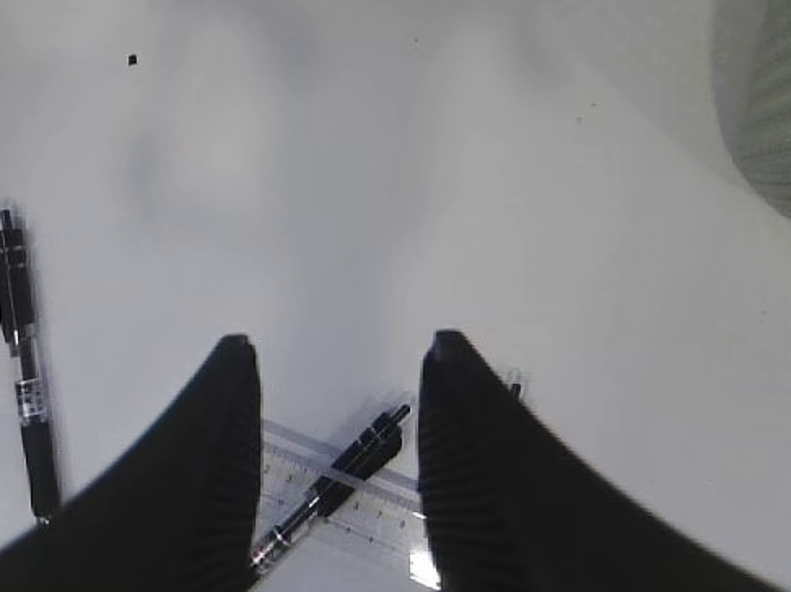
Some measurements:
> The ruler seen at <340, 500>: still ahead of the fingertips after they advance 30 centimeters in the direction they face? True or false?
false
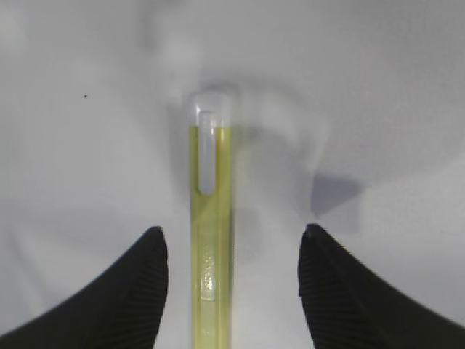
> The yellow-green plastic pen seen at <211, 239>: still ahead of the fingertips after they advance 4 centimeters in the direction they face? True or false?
false
